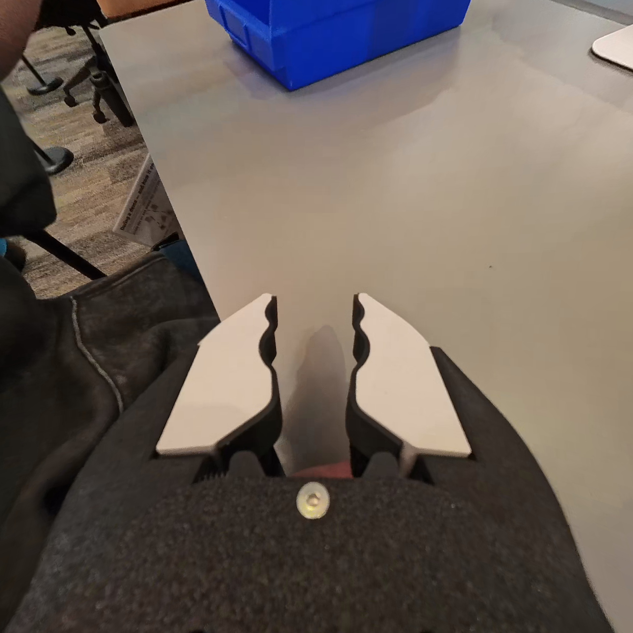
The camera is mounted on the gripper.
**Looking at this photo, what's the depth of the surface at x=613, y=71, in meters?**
0.285

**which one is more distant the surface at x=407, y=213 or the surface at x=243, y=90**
surface at x=243, y=90

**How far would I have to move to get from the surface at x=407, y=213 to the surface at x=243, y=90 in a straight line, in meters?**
0.275

